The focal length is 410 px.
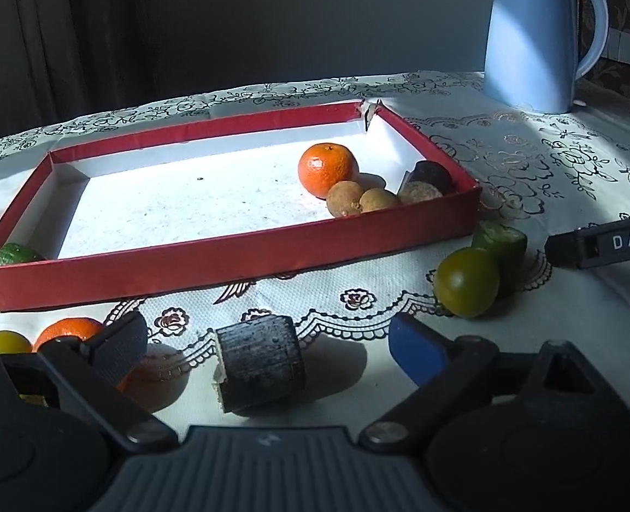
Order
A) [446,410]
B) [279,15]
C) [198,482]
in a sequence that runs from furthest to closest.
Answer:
[279,15]
[446,410]
[198,482]

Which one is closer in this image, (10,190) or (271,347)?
(271,347)

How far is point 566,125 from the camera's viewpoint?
459 mm

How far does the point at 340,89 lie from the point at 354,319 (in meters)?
0.458

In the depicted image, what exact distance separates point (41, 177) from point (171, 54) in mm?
1029

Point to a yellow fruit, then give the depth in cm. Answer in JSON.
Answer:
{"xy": [6, 342], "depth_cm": 13.9}

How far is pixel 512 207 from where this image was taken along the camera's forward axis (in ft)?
0.937

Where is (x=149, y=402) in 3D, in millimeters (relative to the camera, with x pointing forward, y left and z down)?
(158, 70, 65)

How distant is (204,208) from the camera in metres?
0.286

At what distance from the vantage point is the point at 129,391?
0.162m

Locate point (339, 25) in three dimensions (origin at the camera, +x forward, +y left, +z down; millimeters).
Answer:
(1117, -90, -705)

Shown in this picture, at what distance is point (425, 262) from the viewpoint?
0.237 metres

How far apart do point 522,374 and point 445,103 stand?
1.645ft

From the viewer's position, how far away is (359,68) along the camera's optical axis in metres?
1.197

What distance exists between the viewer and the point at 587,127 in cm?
46.3

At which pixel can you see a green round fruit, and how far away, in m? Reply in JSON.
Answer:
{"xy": [468, 282], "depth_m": 0.185}

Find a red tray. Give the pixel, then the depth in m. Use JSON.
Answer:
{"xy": [225, 248], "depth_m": 0.204}

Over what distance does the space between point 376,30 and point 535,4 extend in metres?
0.800

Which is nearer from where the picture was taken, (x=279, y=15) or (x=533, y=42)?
(x=533, y=42)

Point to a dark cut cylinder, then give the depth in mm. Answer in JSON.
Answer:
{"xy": [260, 363], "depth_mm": 146}

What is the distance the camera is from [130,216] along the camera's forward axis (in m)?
0.276
